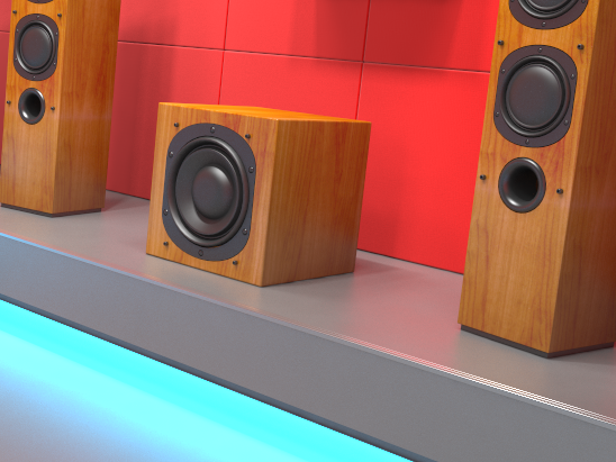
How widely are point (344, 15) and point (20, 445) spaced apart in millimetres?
1474

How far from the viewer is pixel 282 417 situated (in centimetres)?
209

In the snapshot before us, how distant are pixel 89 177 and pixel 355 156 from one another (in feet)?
2.84

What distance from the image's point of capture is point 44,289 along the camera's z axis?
230cm

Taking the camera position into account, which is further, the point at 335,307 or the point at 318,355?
the point at 335,307

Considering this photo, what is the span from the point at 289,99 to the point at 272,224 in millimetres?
790

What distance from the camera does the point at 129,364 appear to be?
2.30 m

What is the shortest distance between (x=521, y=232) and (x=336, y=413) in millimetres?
467

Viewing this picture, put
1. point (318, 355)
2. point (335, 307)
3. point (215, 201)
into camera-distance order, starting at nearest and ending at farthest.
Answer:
point (318, 355), point (335, 307), point (215, 201)

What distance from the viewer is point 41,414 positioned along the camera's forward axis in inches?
75.9

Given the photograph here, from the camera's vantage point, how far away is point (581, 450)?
154 cm

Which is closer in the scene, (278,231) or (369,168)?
(278,231)

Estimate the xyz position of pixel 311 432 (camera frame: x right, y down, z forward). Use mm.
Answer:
(6, 403, 2028)

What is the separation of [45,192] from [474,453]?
1.49 metres

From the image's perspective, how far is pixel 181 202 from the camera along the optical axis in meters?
2.26

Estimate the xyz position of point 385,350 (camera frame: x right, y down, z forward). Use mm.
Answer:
(131, 205, 1749)

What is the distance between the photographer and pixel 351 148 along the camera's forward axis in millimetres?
2301

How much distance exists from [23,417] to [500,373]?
2.95 ft

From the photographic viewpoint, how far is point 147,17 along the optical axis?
10.3ft

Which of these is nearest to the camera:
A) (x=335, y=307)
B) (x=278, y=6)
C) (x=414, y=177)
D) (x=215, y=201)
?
(x=335, y=307)

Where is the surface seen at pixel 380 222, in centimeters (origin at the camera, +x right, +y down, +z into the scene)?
(19, -2, 267)

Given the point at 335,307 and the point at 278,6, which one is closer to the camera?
the point at 335,307

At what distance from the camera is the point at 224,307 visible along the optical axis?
1955mm
